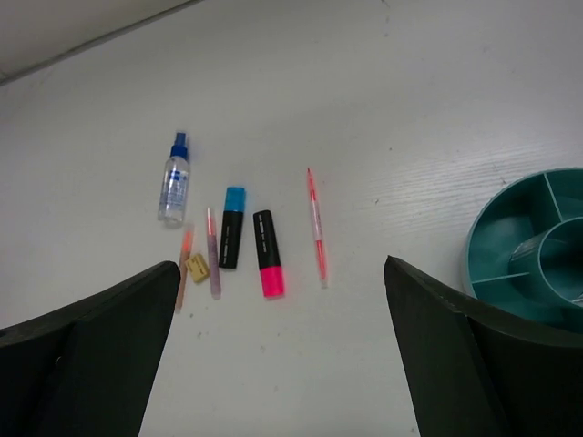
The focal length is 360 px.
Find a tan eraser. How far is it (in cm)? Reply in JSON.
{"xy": [197, 266], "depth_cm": 46.3}
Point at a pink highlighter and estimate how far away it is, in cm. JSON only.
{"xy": [268, 254], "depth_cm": 42.8}
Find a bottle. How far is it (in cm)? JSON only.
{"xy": [177, 170], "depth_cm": 49.1}
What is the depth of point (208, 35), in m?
0.55
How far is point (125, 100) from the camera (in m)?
0.59
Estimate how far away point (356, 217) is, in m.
0.41
